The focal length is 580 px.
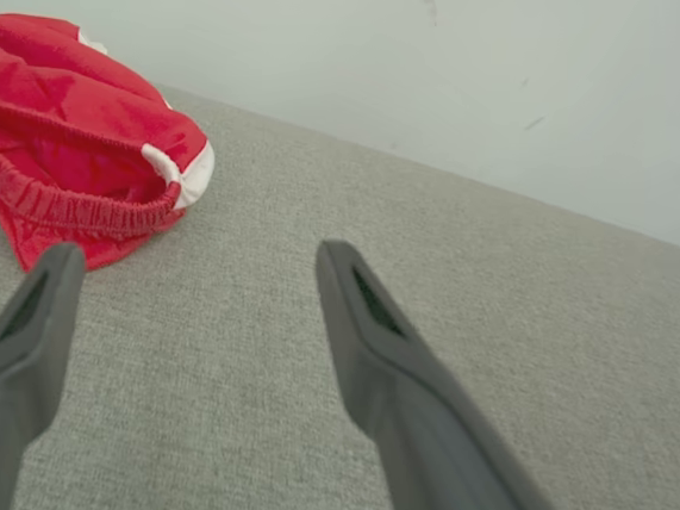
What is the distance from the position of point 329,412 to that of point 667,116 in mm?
588

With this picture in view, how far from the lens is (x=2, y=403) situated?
67 millimetres

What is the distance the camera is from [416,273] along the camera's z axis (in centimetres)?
29.9

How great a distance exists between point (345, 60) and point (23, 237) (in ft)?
1.497

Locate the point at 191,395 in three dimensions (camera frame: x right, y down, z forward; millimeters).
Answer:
(-49, 47, 192)

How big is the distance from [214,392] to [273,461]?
0.029 metres

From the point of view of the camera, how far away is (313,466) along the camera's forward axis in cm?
19.4

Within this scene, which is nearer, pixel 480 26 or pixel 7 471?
pixel 7 471

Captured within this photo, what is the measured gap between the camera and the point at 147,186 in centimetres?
22.4

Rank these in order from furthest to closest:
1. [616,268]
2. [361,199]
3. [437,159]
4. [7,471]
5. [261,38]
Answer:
[437,159] → [261,38] → [616,268] → [361,199] → [7,471]

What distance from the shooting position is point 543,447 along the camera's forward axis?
0.244 metres

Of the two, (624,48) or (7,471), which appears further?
(624,48)

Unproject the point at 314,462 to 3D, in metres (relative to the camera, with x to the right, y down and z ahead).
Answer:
(-0.009, 0.066, 0.195)

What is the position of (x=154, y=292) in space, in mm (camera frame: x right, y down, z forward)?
(-70, 15, 216)

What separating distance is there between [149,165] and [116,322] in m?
0.062

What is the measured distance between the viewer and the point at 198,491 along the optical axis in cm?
17.0

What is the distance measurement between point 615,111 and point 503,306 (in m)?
0.431

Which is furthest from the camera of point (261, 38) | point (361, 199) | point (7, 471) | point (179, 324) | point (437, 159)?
point (437, 159)

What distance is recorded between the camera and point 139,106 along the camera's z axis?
25.1cm

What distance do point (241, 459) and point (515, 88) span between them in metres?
0.538

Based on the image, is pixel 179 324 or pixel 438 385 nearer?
pixel 438 385

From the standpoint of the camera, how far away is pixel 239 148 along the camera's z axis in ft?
1.111

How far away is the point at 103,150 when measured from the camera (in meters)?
0.217
